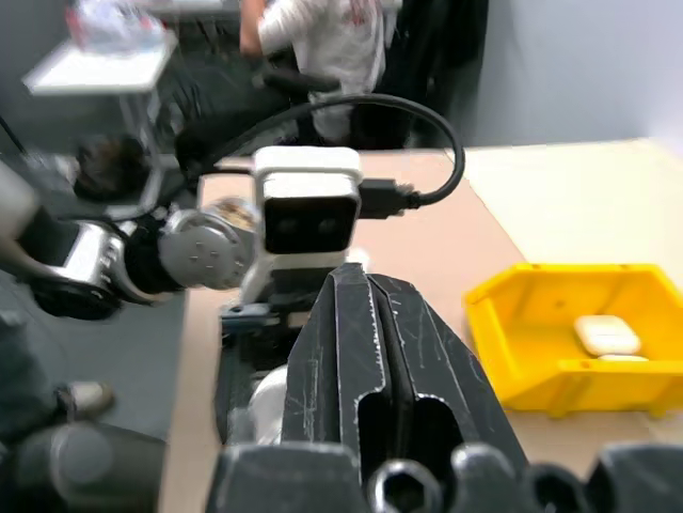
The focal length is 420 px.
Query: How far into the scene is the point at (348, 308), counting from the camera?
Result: approximately 7.1 cm
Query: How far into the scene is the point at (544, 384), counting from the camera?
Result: approximately 29.9 cm
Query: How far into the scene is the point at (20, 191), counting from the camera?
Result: approximately 27.9 cm
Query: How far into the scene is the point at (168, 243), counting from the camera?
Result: approximately 28.9 cm
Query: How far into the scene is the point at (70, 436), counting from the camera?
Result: approximately 40.3 cm
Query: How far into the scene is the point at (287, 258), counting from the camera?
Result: approximately 19.7 cm
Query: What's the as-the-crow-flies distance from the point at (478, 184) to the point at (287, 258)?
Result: approximately 49.7 cm
